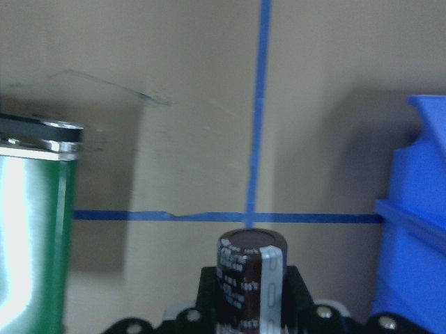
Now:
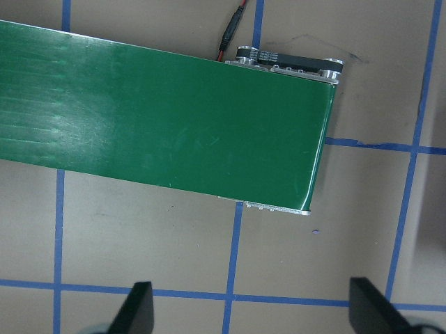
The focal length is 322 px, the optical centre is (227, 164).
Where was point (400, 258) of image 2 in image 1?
out of view
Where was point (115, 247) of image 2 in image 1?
out of view
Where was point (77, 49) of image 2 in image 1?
out of view
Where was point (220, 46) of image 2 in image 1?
out of view
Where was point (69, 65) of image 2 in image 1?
out of view
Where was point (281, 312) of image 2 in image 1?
out of view
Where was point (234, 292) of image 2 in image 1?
out of view
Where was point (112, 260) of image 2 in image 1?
out of view
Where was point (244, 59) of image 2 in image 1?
out of view
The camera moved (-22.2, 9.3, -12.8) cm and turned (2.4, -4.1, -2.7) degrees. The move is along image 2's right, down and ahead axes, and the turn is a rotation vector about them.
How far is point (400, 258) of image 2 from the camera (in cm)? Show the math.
In image 1: out of view, so can't triangulate
Depth by eye ≈ 48.2 cm
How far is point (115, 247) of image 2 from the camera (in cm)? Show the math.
In image 1: out of view, so can't triangulate
Depth by eye ≈ 45.6 cm
